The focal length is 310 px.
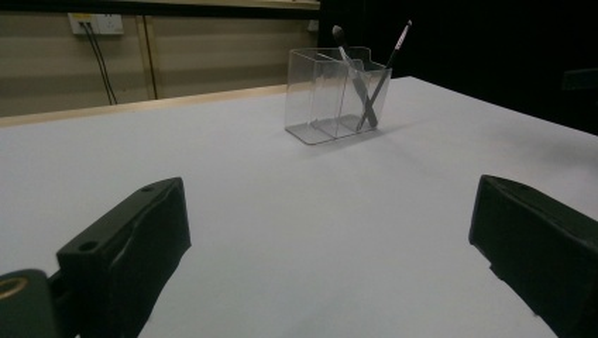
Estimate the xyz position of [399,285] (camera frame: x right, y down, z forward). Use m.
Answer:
(0.070, 0.080, 0.208)

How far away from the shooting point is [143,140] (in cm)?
34.2

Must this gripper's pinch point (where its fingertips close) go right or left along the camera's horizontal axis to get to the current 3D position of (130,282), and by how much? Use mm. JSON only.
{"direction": "left", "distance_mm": 46}

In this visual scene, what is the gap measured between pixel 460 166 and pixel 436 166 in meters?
0.032

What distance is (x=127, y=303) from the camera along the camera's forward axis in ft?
0.207

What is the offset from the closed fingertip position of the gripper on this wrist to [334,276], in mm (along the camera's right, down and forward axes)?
(15, 68, 96)

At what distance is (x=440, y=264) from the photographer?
22.7 centimetres

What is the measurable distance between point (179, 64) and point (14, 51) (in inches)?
22.39

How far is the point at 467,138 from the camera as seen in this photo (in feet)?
1.431

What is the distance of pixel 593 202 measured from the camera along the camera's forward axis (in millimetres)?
323

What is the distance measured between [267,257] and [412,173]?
0.199 meters

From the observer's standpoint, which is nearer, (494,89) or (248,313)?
(248,313)

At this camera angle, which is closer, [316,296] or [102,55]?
[316,296]

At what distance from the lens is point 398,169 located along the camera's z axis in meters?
0.342

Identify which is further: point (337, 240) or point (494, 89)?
point (494, 89)

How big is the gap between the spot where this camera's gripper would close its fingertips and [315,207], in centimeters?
16.1

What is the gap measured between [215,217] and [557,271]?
0.221 meters

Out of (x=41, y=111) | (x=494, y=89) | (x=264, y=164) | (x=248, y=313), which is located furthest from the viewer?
(x=41, y=111)

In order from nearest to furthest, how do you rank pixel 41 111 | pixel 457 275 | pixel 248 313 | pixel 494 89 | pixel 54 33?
pixel 248 313 < pixel 457 275 < pixel 494 89 < pixel 54 33 < pixel 41 111

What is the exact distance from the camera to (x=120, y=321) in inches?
2.39

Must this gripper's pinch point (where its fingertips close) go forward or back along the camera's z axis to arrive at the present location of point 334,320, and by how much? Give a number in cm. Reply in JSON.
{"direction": "forward", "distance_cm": 6.9}

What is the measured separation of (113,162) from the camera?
29.9cm

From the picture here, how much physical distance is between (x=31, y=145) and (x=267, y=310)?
305 millimetres

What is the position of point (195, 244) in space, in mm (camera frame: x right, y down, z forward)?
(-74, 55, 221)

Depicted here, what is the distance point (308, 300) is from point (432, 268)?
0.098 metres

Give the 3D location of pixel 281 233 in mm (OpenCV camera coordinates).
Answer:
(-13, 51, 240)

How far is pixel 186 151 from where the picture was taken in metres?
0.330
